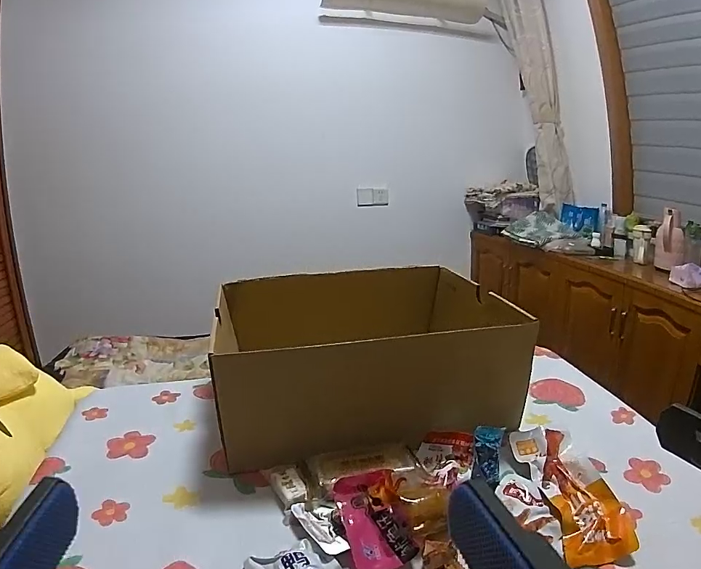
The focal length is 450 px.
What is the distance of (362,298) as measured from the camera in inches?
23.74

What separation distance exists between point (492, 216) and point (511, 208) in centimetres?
11.4

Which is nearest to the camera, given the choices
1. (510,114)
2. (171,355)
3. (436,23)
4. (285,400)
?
(285,400)

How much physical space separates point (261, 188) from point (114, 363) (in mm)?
1231

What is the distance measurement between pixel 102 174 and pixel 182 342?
1106 millimetres

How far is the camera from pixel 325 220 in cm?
229.9

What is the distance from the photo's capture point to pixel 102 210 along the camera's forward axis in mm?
1968

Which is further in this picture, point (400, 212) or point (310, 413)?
point (400, 212)

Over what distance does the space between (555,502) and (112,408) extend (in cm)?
49.8

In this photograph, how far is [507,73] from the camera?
2.380 metres

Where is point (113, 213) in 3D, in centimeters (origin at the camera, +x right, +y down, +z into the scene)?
(-115.5, -39.0, 198.7)

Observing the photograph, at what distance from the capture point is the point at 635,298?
4.453 feet

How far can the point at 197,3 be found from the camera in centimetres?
187.0

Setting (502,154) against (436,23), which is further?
(502,154)

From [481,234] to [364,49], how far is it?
117.0 cm

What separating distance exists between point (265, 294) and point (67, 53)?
2.124m

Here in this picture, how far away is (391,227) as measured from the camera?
2.403 meters

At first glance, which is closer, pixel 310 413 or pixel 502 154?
pixel 310 413

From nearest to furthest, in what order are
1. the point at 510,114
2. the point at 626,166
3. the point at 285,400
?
the point at 285,400
the point at 626,166
the point at 510,114

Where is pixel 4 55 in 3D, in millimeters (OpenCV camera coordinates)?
(-1711, -1341, 1614)

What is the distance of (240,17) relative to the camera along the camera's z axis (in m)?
1.949

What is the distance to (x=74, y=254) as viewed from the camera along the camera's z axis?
6.451ft

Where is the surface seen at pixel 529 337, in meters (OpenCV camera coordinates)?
(0.174, 0.044, 0.404)
